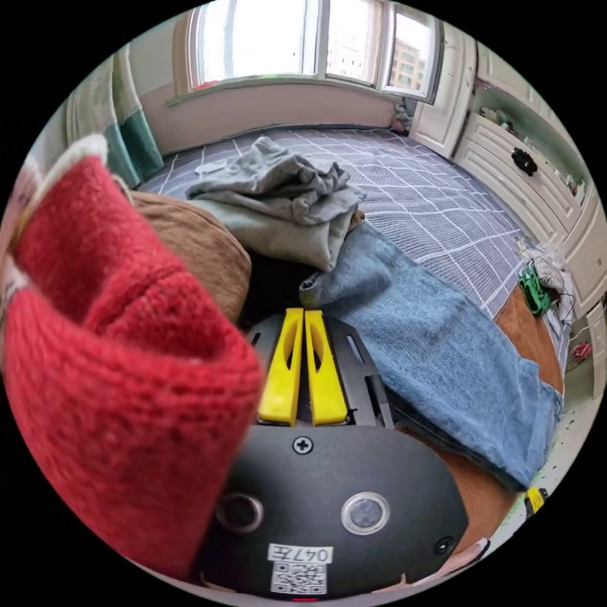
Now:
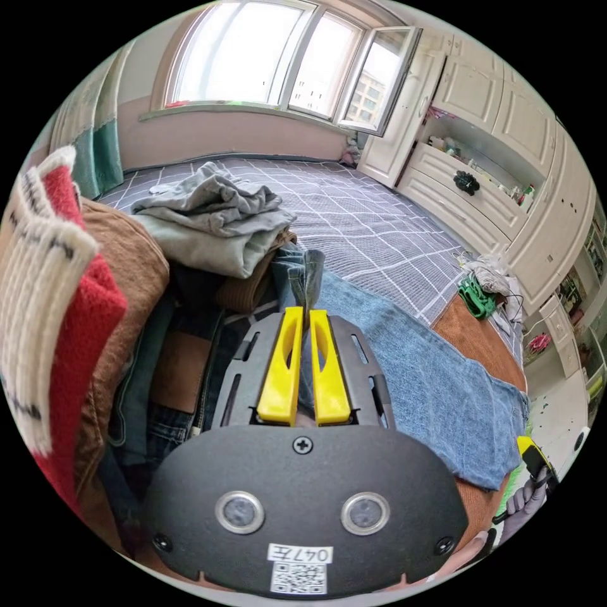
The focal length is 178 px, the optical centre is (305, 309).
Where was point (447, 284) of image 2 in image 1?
[510, 273]
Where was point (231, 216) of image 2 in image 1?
[311, 200]
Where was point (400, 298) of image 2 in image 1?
[467, 286]
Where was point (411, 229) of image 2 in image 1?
[473, 207]
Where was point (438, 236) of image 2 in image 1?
[499, 216]
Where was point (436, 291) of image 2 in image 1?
[499, 281]
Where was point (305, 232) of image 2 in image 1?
[370, 209]
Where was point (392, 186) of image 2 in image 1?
[448, 156]
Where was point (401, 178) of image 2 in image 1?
[457, 149]
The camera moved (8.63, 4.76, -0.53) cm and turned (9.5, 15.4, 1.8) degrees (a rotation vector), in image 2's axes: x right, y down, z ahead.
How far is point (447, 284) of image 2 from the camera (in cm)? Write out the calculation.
In image 1: (510, 273)
Lens distortion: too large to triangulate
Depth: about 107.0 cm
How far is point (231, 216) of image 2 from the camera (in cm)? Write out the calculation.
In image 1: (311, 200)
Lens distortion: too large to triangulate
Depth: about 36.0 cm
